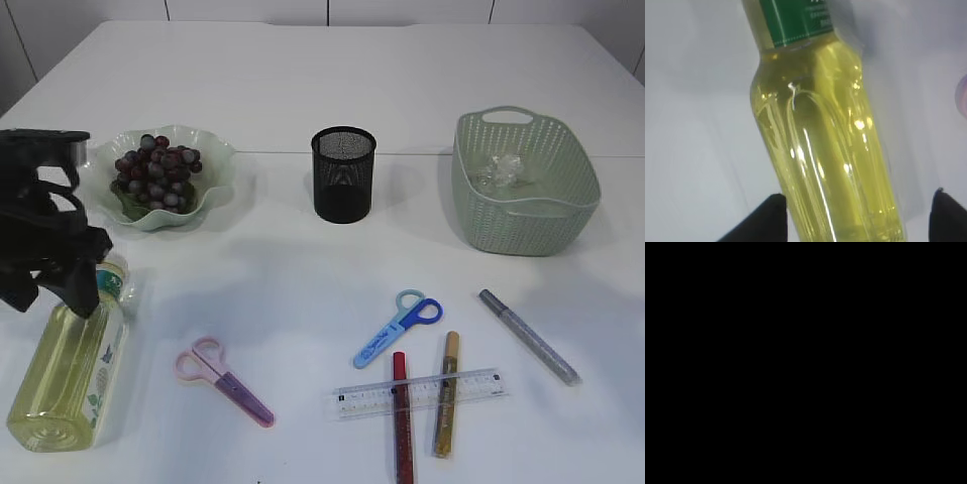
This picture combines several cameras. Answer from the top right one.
- tool tip to the bottle @ (829, 181): 2.0 inches
